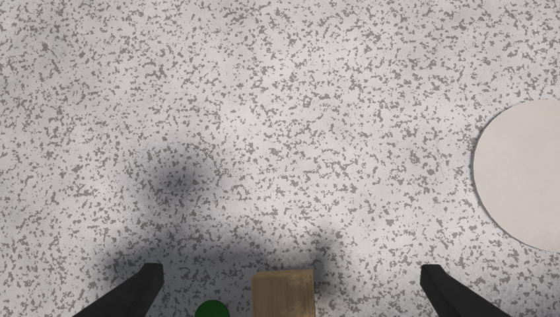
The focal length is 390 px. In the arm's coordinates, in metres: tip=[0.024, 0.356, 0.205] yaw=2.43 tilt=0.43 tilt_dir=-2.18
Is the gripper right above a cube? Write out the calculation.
Cube: at (283, 294)
Going straight down, the gripper lands at: (300, 256)
Error right in the image ~ -0.008 m
Error up in the image ~ -0.018 m
Image right, in the arm's axes = (cos(yaw), sin(yaw)) = (cos(2.43), sin(2.43)) = (-0.757, 0.653)
Image up, in the arm's axes = (-sin(yaw), cos(yaw)) = (-0.653, -0.757)
Move = error right * image right + error up * image up = -0.008 * (-0.757, 0.653) + (-0.018) * (-0.653, -0.757) = (0.018, 0.008) m
Target = tip + move = (0.024, 0.356) + (0.018, 0.008) = (0.042, 0.364) m
Distance to move = sqrt(0.018**2 + 0.008**2) = 0.01970 m
Lined up (within 0.02 m)? 0.01970 < 0.02, so yes
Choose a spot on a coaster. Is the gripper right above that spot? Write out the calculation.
Coaster: at (522, 173)
Going straight down, the gripper lands at: (300, 256)
Error right in the image ~ 0.133 m
Error up in the image ~ 0.049 m
Image right, in the arm's axes = (cos(yaw), sin(yaw)) = (cos(2.43), sin(2.43)) = (-0.757, 0.653)
Image up, in the arm's axes = (-sin(yaw), cos(yaw)) = (-0.653, -0.757)
Move = error right * image right + error up * image up = 0.133 * (-0.757, 0.653) + 0.049 * (-0.653, -0.757) = (-0.133, 0.050) m
Target = tip + move = (0.024, 0.356) + (-0.133, 0.050) = (-0.109, 0.406) m
Distance to move = sqrt((-0.133)**2 + 0.050**2) = 0.142 m
Lined up (within 0.02 m)? 0.142 >= 0.02, so no
